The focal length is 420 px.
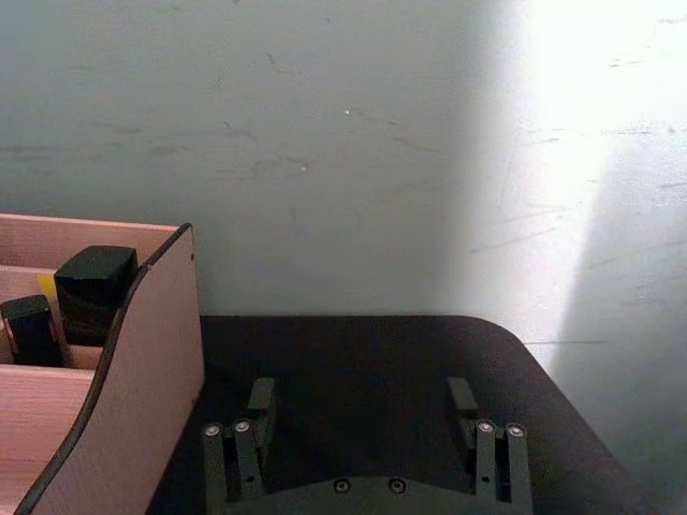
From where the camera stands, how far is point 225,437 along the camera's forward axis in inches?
5.27

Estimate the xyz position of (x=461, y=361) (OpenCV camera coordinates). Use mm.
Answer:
(112, 96, 392)

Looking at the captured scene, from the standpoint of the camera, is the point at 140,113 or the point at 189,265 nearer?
the point at 189,265

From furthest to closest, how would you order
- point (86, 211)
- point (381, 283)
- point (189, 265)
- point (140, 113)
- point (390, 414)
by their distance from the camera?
point (381, 283) → point (86, 211) → point (140, 113) → point (390, 414) → point (189, 265)

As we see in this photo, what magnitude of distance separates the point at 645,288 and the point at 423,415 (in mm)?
346

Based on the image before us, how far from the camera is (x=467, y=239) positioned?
1.421ft

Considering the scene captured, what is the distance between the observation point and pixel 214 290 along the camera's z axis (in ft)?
1.405

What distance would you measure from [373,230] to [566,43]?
0.233m

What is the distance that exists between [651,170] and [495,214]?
16.4 centimetres

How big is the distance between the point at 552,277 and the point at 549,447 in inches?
8.48

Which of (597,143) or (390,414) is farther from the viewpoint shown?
(597,143)

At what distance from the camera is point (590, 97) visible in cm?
38.3

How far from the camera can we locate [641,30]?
0.362m

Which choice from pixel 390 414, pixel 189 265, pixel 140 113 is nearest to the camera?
pixel 189 265

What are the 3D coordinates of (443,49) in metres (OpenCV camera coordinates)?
(0.086, -0.174, 0.351)

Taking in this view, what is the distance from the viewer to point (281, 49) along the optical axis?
1.107ft

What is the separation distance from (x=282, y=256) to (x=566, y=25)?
0.322 metres

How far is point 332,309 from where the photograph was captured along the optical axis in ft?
1.484

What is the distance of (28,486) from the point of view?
22.0 centimetres

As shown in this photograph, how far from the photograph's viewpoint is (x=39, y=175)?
0.361m

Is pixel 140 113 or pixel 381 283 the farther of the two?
pixel 381 283

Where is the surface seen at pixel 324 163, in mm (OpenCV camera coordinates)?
(-14, -85, 382)

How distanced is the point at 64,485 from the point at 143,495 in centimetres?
8.7
